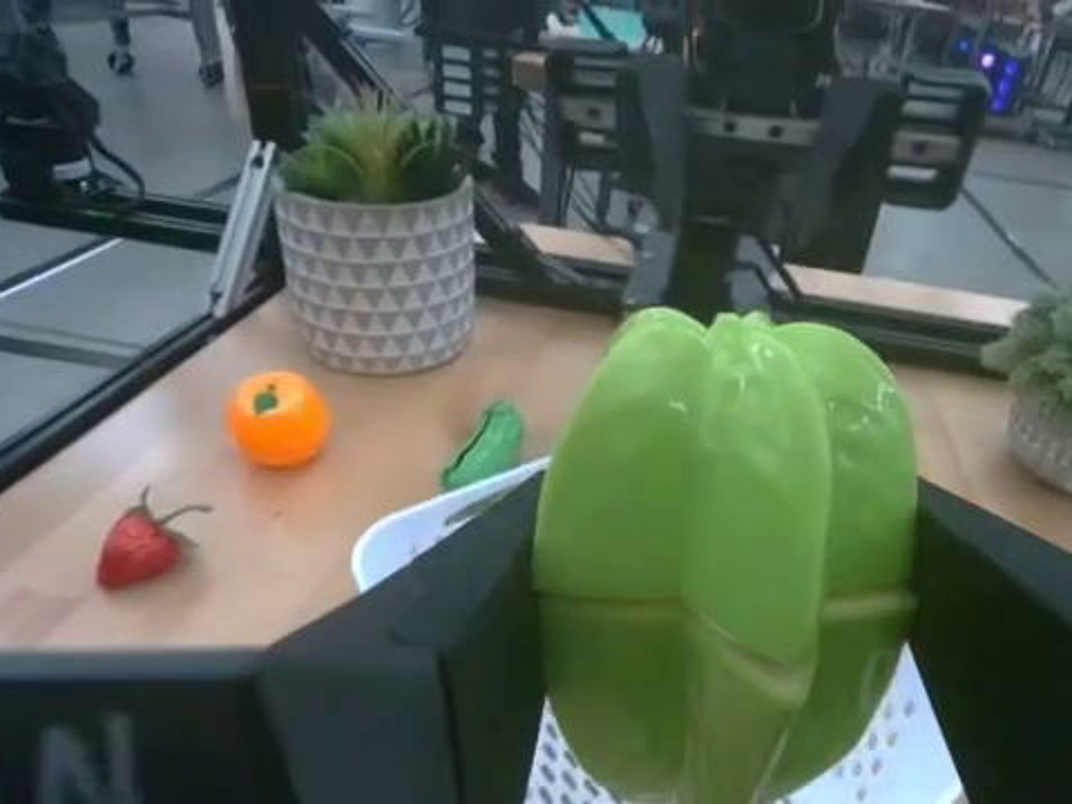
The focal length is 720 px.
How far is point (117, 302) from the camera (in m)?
2.359
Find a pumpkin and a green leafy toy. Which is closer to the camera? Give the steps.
Pumpkin: pixel (280, 420), depth ≈ 40.5 cm
Green leafy toy: pixel (722, 559), depth ≈ 8.1 cm
Compare the depths: 8.1 < 40.5
Answer: green leafy toy
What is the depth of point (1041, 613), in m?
0.068
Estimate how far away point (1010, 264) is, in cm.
338.1
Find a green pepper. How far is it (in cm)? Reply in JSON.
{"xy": [490, 456], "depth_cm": 41.7}
